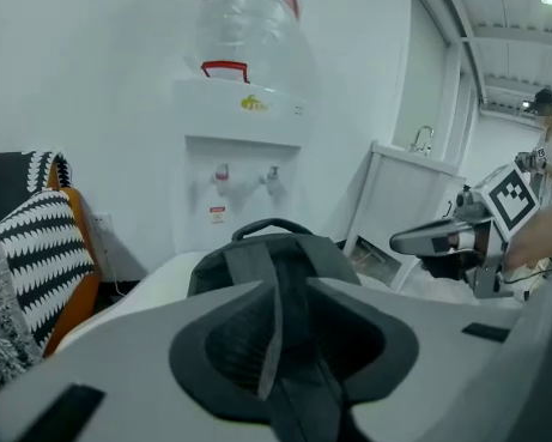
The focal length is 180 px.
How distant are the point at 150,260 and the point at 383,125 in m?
1.439

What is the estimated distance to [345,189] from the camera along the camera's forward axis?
3.313 feet

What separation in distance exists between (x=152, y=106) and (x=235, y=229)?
0.465 m

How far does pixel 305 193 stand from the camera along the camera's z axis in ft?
2.880

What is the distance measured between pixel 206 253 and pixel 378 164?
41.06 inches

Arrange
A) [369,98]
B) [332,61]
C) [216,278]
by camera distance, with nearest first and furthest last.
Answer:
[216,278] → [332,61] → [369,98]

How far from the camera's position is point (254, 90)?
0.907 feet

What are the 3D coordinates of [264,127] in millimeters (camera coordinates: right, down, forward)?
(-25, -182, 323)

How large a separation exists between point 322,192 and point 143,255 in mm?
884

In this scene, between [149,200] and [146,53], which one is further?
[149,200]

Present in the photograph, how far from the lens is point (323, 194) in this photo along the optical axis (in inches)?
36.99

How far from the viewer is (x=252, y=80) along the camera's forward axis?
322 millimetres

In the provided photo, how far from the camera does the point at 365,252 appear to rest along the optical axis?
1.287 metres

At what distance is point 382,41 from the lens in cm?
61.4

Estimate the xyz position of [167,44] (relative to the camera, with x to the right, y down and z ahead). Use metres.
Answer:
(-0.351, -0.517, 0.348)

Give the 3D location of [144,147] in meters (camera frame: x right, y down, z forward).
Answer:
(-0.431, -0.219, 0.485)

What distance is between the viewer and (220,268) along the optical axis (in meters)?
0.261

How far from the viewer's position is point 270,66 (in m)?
0.317

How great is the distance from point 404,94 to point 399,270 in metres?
1.365

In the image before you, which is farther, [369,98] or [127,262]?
[369,98]

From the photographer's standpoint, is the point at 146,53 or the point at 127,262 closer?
the point at 146,53

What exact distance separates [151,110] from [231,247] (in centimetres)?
51.7

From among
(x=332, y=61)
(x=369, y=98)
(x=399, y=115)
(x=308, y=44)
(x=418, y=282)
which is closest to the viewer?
(x=308, y=44)
